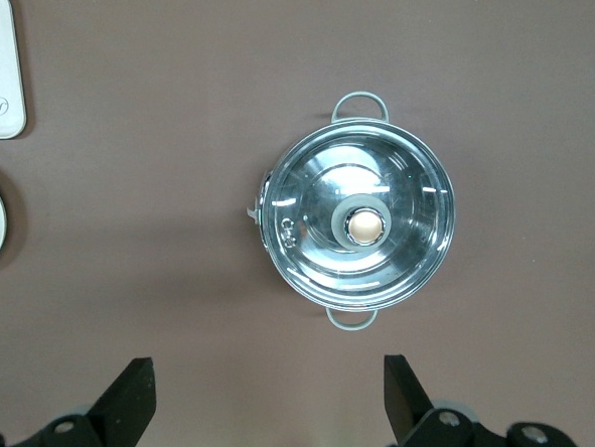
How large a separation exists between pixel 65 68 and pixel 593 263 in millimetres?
888

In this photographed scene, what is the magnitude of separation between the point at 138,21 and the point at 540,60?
0.604 metres

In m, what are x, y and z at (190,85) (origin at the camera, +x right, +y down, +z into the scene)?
(-0.162, -0.210, 0.587)

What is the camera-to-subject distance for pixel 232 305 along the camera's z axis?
646 mm

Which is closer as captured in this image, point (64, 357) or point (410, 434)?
point (410, 434)

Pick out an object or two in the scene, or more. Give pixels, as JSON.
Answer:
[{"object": "pot", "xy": [353, 250]}]

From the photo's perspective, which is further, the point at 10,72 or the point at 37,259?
the point at 37,259

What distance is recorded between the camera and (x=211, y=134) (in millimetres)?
599

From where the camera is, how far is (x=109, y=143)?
602 millimetres

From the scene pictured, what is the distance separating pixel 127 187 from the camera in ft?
2.013

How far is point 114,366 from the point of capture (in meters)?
0.664

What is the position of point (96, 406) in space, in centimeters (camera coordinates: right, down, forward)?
(-6.1, 5.5, 11.6)

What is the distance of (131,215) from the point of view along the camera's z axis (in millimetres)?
621

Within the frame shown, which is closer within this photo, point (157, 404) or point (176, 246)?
point (176, 246)

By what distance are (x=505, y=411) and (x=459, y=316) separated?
198mm

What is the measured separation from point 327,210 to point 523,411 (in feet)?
1.662

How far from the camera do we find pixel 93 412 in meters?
0.115

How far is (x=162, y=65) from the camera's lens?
1.909 feet
